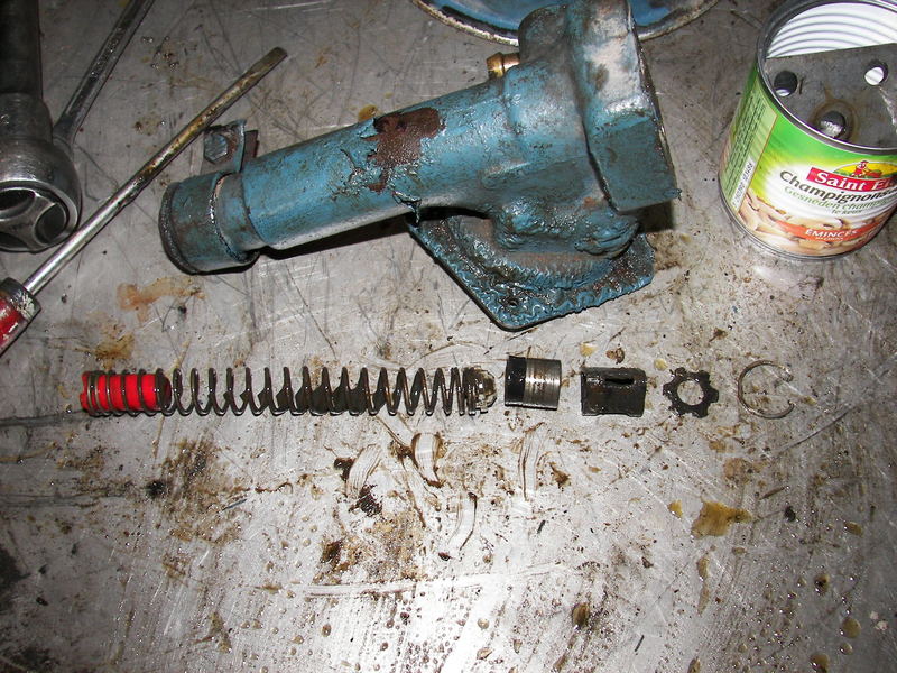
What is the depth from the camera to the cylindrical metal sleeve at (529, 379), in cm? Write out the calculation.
Edge pixels: (504, 382), (561, 382)
Physical size across the line of sight ~ 3.0 cm
Apparent size = 561 - 504 = 57 px
Focal length ~ 930 px
Distance from the camera = focal length * physical size / apparent size = 930 * 3.0 / 57 = 48.9 cm
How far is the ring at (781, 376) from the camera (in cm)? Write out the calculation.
Edge pixels: (765, 359), (765, 419)
Physical size across the line of sight ~ 3.2 cm
Apparent size = 419 - 359 = 60 px
Distance from the camera = focal length * physical size / apparent size = 930 * 3.2 / 60 = 49.6 cm
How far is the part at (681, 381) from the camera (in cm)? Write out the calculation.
Edge pixels: (662, 392), (719, 392)
Physical size across the line of sight ~ 3.0 cm
Apparent size = 719 - 662 = 57 px
Distance from the camera = focal length * physical size / apparent size = 930 * 3.0 / 57 = 48.9 cm
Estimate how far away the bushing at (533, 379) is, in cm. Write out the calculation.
Edge pixels: (504, 382), (561, 382)
Physical size across the line of sight ~ 3.0 cm
Apparent size = 561 - 504 = 57 px
Distance from the camera = focal length * physical size / apparent size = 930 * 3.0 / 57 = 48.9 cm
